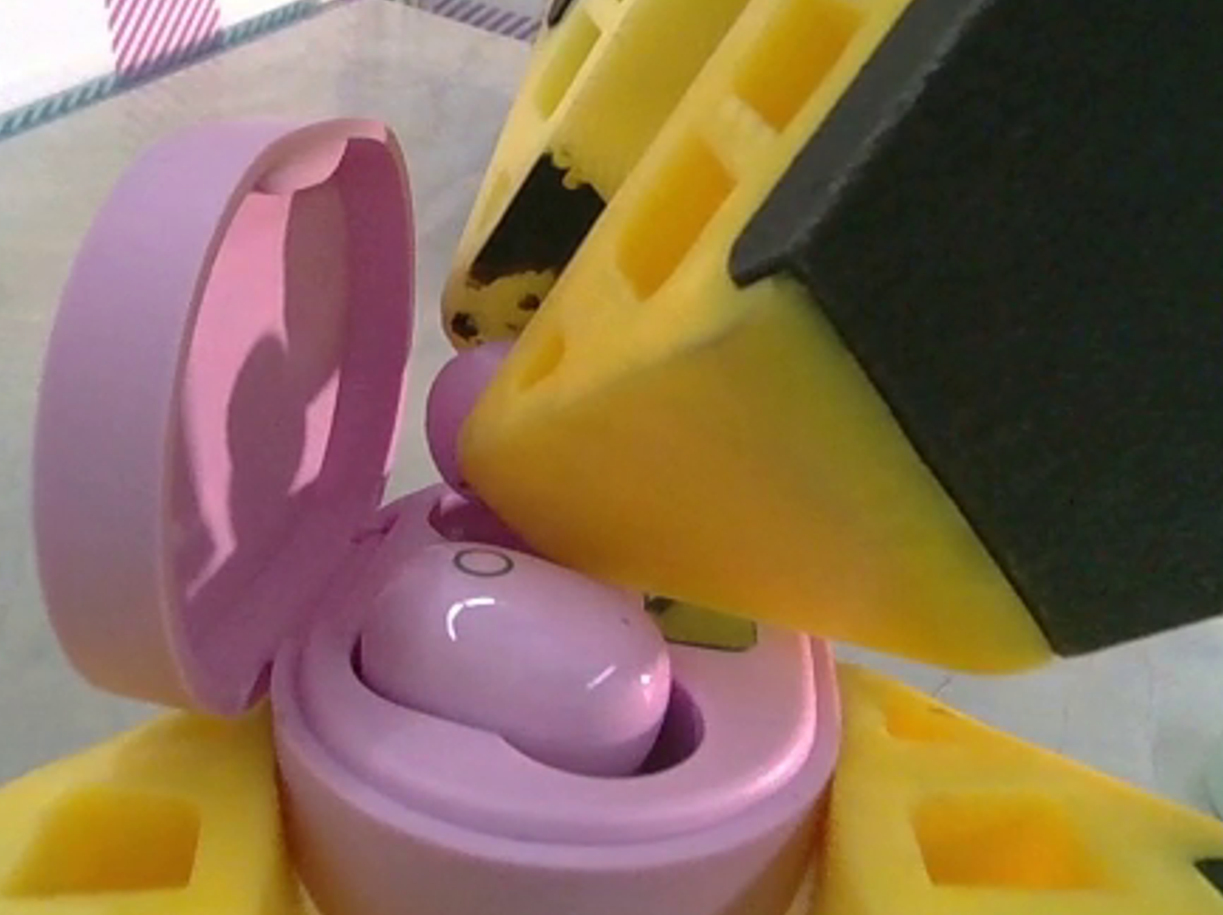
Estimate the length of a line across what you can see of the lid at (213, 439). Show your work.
Actual size ≈ 3.6 cm
Edge pixels: (175, 703), (261, 122)
Size in the image = √((261 - 175)² + (703 - 122)²) = 587 px
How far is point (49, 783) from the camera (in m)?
0.068
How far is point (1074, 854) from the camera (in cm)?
6.3
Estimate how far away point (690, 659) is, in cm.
7.8
